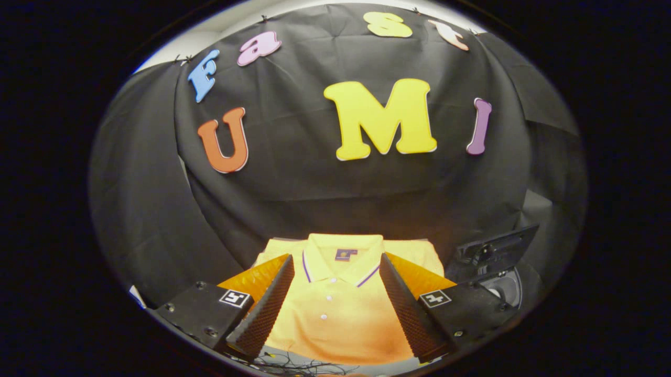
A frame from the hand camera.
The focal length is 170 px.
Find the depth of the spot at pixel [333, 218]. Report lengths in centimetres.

I'd estimate 67.9 centimetres.

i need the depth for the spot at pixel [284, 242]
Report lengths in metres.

Its depth is about 0.352 metres.

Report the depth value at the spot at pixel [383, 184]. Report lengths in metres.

The depth is 0.606 metres.

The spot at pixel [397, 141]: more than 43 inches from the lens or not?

No.

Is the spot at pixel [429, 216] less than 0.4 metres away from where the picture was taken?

No.

